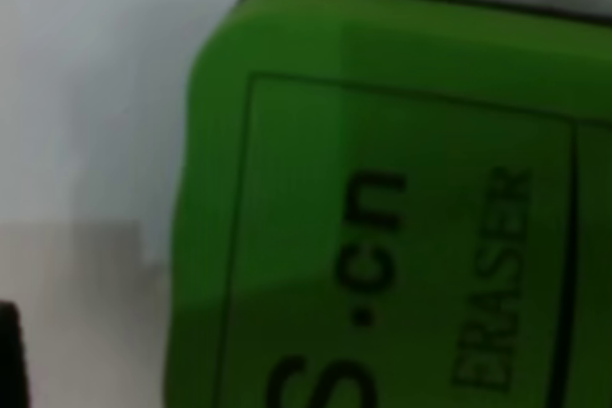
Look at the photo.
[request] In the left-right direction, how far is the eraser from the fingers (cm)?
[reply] 0.9cm to the right
